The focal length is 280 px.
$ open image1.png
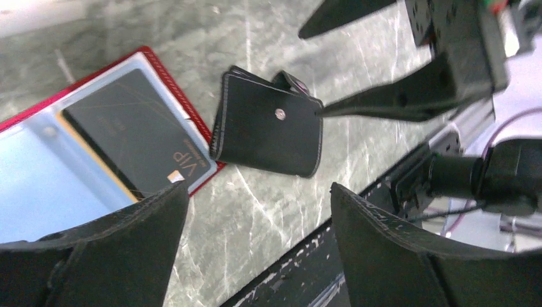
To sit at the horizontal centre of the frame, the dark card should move right.
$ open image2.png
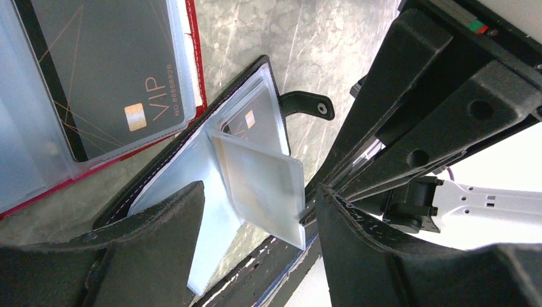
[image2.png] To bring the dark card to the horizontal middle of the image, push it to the right.
